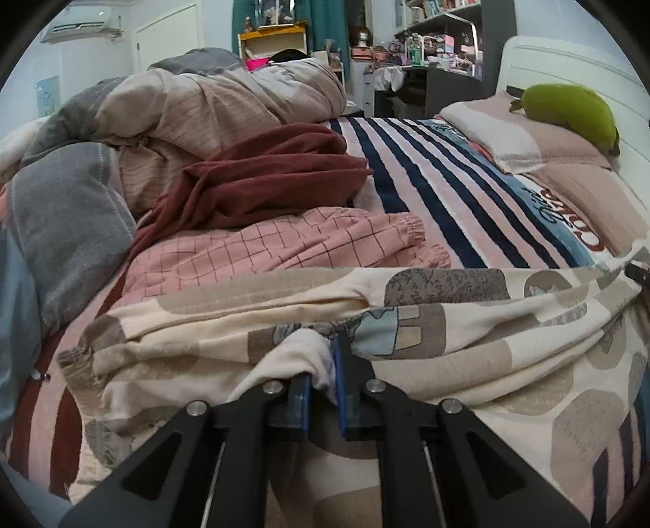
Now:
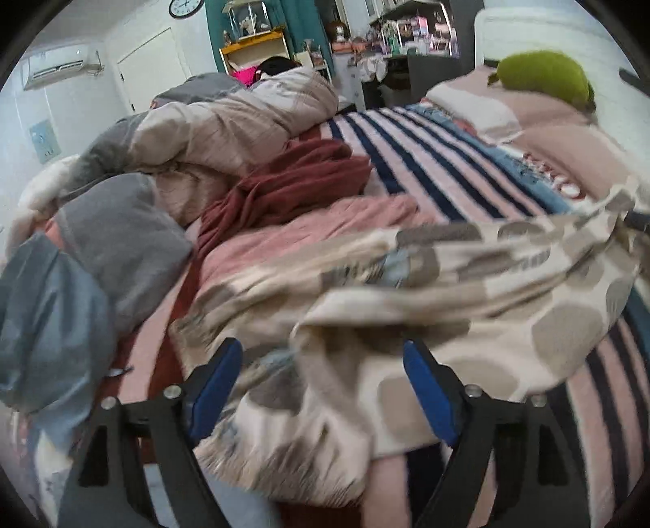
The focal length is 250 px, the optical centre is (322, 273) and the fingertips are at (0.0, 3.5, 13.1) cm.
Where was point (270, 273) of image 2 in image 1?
[173, 319]
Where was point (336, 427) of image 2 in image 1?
out of view
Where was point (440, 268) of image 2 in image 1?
[446, 345]
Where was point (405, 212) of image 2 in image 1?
[408, 242]
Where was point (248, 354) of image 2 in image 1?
[145, 415]
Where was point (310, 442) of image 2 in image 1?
out of view
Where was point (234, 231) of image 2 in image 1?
[173, 230]
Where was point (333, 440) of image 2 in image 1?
out of view
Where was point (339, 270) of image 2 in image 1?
[282, 329]
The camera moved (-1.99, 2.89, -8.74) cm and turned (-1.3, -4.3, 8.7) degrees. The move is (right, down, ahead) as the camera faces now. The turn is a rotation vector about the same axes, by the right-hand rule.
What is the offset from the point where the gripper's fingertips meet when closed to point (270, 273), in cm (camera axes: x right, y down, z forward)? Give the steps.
Same point in image 1: (173, 319)
Lens distortion: too large to triangulate
Estimated depth ≈ 19.7 cm
Right of the camera = (x − centre x) × depth ÷ focal length = (270 − 322) × 19.7 ÷ 250 = -4.1 cm
Down from the camera = (y − centre y) × depth ÷ focal length = (273 − 273) × 19.7 ÷ 250 = 0.0 cm
Offset = (right, down, depth) − fingertips = (-4.1, 0.0, 19.7) − (0.0, 3.5, 13.1) = (-4.1, -3.5, 6.6) cm
Is that point where the fingertips would close? no
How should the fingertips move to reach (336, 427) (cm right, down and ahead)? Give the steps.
Same point in image 1: out of view, so can't triangulate
Estimated depth ≈ 14.7 cm
Right of the camera ≈ 0.9 cm
Down from the camera ≈ 10.4 cm
Offset = (right, down, depth) − fingertips = (0.9, 10.4, 14.7) − (0.0, 3.5, 13.1) = (0.9, 6.9, 1.6) cm
Is that point where the fingertips would close? no
